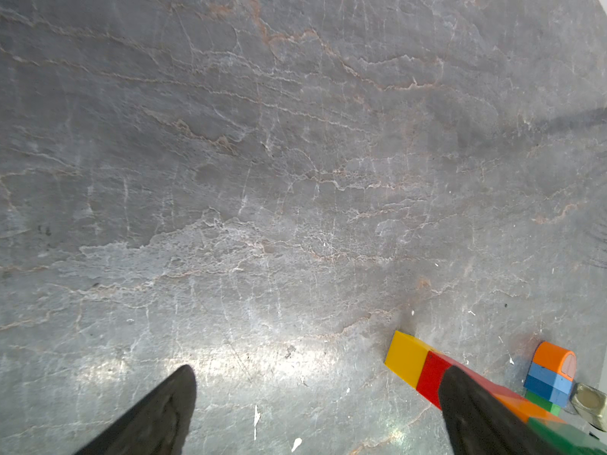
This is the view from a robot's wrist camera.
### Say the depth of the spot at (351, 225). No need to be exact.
The camera is 21 centimeters from the spot at (351, 225).

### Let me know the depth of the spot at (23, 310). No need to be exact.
13 centimeters or so.

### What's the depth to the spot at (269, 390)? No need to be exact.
19 centimeters, roughly.

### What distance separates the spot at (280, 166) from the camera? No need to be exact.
Roughly 18 centimeters from the viewpoint.

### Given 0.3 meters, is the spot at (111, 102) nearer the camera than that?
Yes.

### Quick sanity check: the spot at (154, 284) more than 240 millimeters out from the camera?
No.

